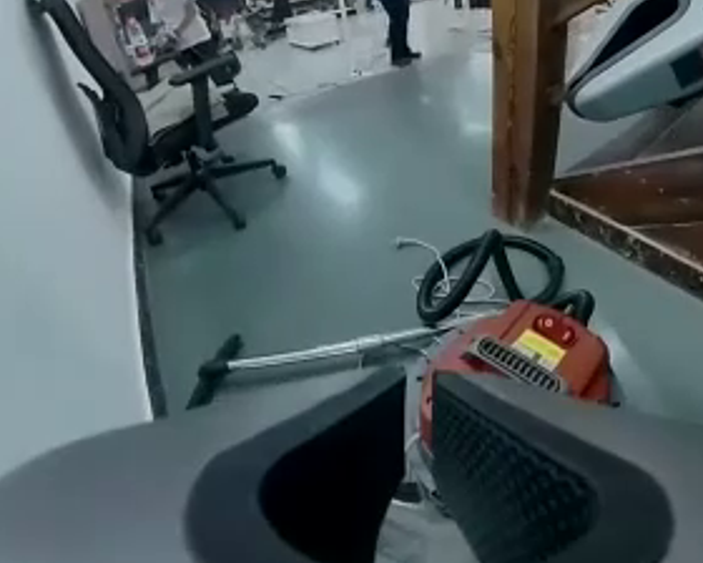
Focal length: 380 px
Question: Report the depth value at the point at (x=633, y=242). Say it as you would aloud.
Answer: Ninety-six centimetres

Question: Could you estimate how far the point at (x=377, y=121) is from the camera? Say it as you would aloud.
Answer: Two hundred four centimetres

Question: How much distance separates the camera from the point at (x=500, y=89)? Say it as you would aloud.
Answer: Ninety-two centimetres

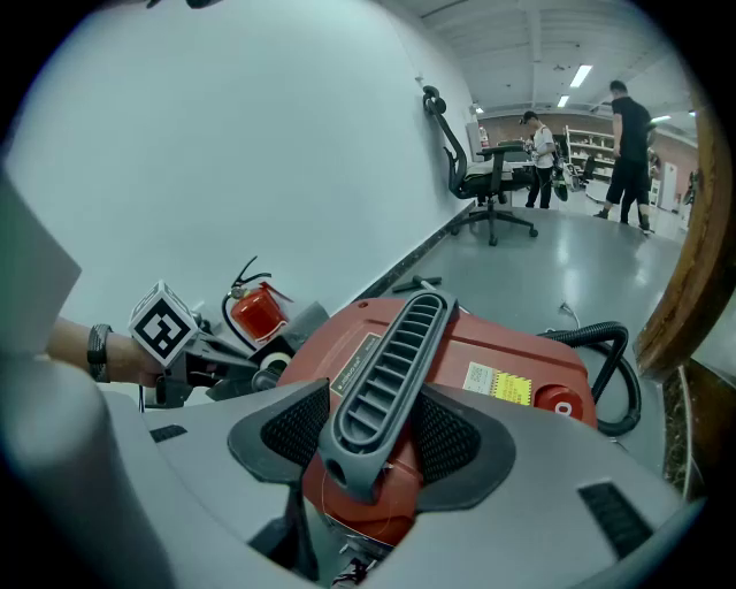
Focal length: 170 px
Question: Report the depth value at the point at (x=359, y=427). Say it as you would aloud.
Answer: Eight centimetres

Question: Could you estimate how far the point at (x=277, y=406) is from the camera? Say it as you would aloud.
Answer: Seven centimetres

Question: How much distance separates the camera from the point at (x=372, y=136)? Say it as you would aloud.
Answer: Sixty-six centimetres

